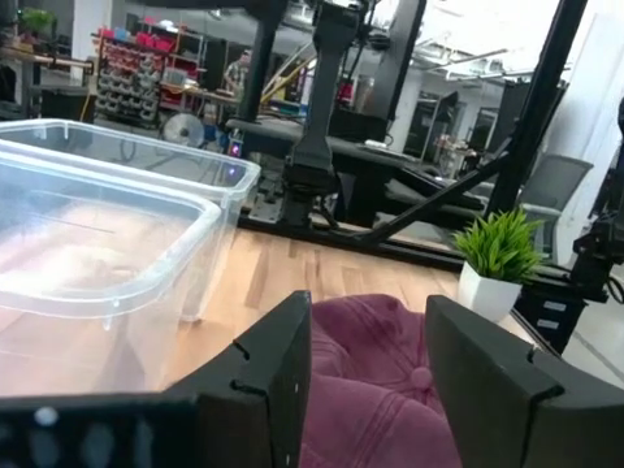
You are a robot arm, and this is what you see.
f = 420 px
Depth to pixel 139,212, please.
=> 356 millimetres
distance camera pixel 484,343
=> 75 millimetres
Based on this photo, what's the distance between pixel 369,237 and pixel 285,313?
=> 645 millimetres
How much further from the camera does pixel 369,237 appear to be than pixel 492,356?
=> 656 millimetres
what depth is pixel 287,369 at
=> 71 millimetres
